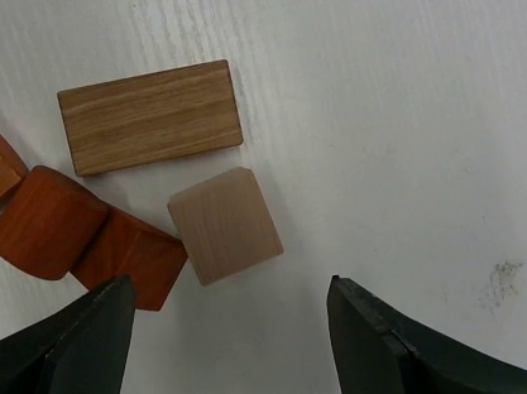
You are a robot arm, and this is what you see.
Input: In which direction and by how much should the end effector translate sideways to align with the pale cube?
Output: 0.1 centimeters left
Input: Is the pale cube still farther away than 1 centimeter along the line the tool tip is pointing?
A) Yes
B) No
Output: A
